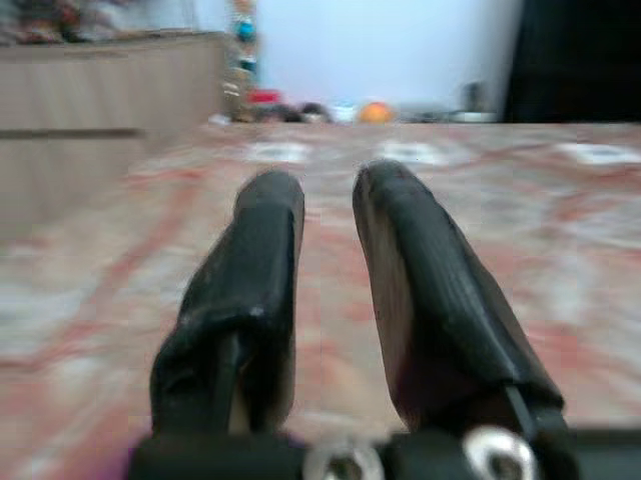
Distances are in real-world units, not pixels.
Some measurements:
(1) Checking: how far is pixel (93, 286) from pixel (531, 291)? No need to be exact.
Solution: approx 367 mm
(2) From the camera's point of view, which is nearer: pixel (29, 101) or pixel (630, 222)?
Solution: Pixel (630, 222) sits closer.
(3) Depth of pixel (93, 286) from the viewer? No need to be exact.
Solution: The depth is 346 mm.
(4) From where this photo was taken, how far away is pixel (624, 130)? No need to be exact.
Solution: Maybe 907 mm.
